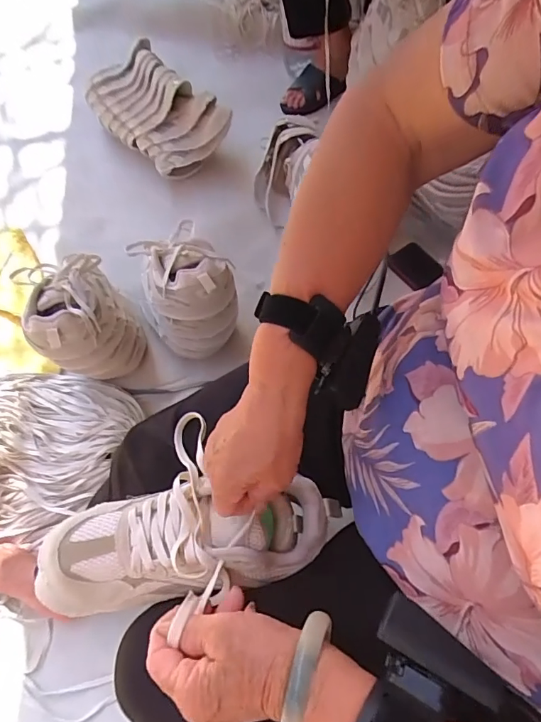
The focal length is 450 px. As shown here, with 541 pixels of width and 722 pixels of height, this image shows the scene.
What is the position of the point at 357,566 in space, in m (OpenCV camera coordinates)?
(0.079, 0.187, 0.412)

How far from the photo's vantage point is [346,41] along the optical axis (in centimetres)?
133.2

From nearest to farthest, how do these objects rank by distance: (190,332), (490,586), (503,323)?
(503,323) < (490,586) < (190,332)

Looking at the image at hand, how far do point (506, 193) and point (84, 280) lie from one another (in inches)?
24.53

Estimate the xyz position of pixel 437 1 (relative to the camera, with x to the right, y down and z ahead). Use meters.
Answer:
(0.343, -0.738, 0.929)

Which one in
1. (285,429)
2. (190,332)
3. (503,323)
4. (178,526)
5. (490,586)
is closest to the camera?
(503,323)

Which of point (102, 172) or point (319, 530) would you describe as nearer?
point (319, 530)

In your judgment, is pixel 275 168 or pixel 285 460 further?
pixel 275 168

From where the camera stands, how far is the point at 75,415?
79.8 cm

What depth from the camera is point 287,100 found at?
1.261 metres

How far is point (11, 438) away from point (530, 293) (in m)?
0.818

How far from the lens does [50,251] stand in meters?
1.069

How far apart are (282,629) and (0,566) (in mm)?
594

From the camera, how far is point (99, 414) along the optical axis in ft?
2.567

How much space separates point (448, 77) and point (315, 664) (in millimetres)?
324

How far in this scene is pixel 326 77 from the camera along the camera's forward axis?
1.188m

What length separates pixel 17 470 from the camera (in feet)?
2.531

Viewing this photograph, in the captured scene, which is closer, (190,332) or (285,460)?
(285,460)

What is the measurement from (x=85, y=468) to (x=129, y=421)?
0.326ft

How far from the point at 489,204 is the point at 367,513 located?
0.231 metres

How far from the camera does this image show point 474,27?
0.717 ft

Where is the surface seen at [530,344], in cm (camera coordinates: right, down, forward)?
(11.6, -0.7, 20.2)

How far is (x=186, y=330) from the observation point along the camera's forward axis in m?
0.737
